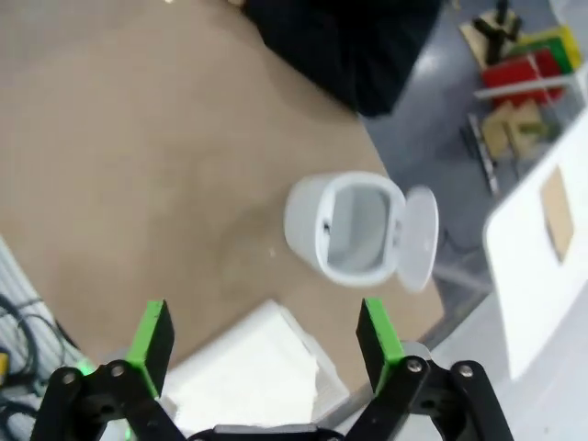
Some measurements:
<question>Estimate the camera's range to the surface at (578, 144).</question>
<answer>0.804 meters</answer>
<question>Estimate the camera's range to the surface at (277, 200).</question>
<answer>0.505 meters</answer>
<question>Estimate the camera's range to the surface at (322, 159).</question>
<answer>0.517 meters</answer>
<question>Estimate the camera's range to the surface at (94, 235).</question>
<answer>0.429 meters</answer>
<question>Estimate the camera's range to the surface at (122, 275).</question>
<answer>0.449 meters</answer>
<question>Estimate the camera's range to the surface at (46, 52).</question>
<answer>0.357 meters</answer>
